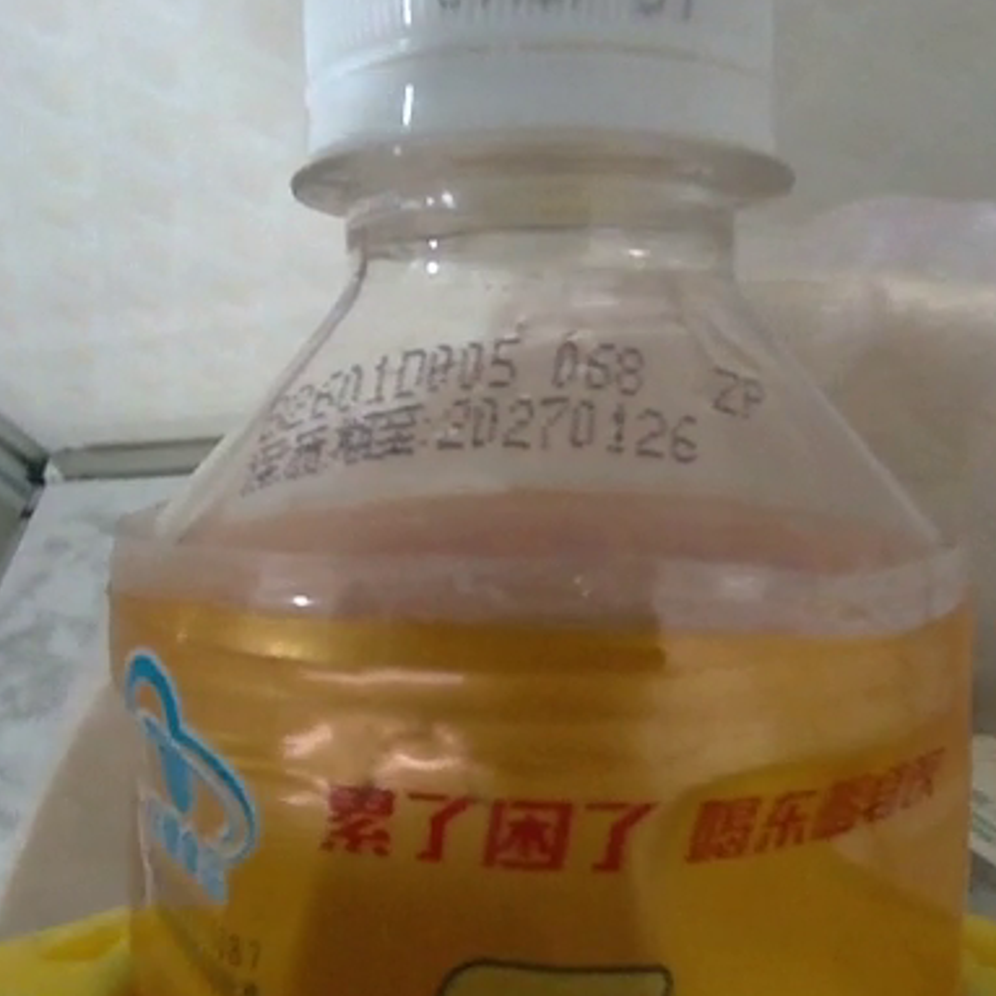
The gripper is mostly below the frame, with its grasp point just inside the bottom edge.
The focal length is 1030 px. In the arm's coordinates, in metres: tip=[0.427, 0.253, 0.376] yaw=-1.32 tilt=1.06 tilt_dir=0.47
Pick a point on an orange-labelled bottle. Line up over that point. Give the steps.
Orange-labelled bottle: pixel (537, 786)
Spot straight below the gripper: (541, 954)
Gap right in the picture ≈ 0.016 m
Gap up in the picture ≈ -0.001 m
Picture right, in the arm's axes = (cos(yaw), sin(yaw)) = (cos(-1.32), sin(-1.32)) = (0.248, -0.969)
Picture up, in the arm's axes = (-sin(yaw), cos(yaw)) = (0.969, 0.248)
Move = gap right × picture right + gap up × picture up = 0.016 × (0.248, -0.969) + (-0.001) × (0.969, 0.248) = (0.003, -0.016) m
New position = tip + move = (0.427, 0.253) + (0.003, -0.016) = (0.430, 0.237) m
Length of the move = √(0.003² + (-0.016)²) = 0.016 m
Lined up before moving (within 0.02 m)? 0.016 < 0.02, so yes
